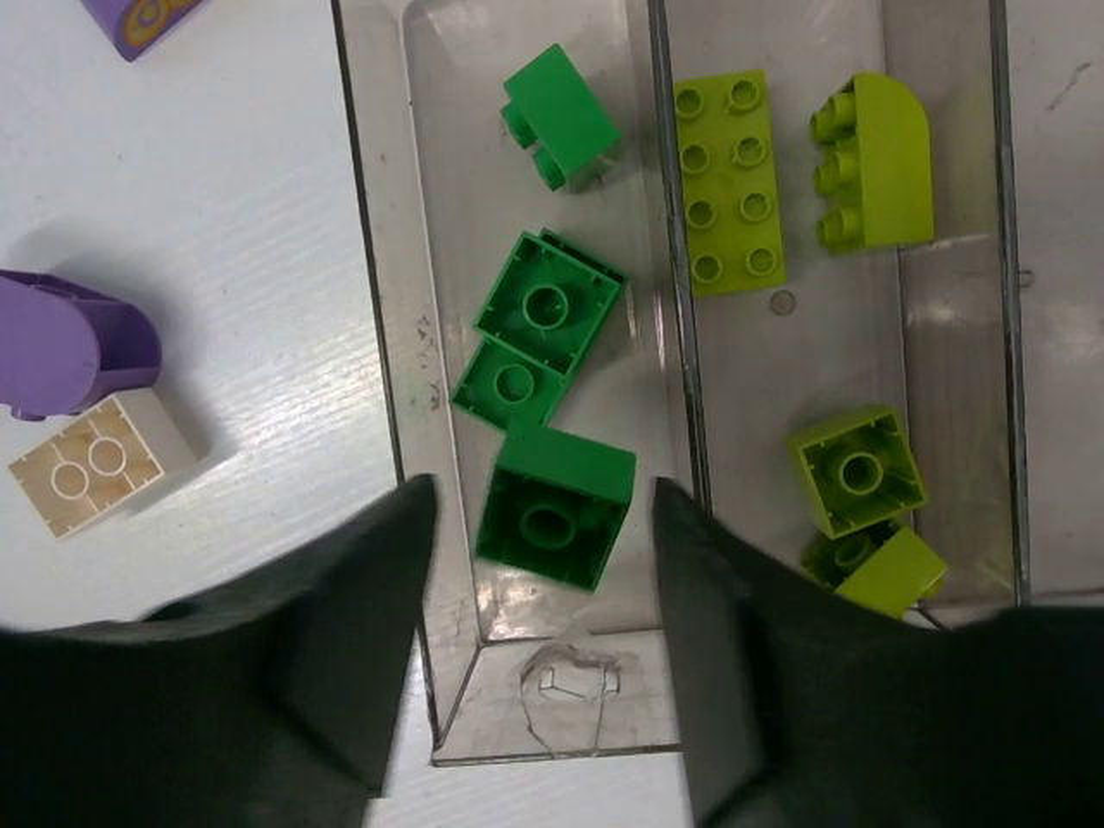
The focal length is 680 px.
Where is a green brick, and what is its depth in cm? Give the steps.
Position in the image: (727, 138)
Opposite edges: (719, 76), (740, 291)
Span in pixels = √((740 − 719)² + (291 − 76)²) = 216 px
Physical span ≈ 6.3 cm
Depth = focal length × physical span / span in pixels = 680 × 6.3 / 216 = 19.8 cm
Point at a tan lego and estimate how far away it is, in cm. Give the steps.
Position in the image: (125, 444)
Opposite edges: (35, 506), (168, 418)
Span in pixels = √((168 − 35)² + (506 − 418)²) = 159 px
Physical span ≈ 5.1 cm
Depth = focal length × physical span / span in pixels = 680 × 5.1 / 159 = 21.8 cm
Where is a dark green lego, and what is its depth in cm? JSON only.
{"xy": [554, 111], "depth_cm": 18.9}
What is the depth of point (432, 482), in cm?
14.1
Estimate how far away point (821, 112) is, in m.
0.20
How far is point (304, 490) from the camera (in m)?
0.24
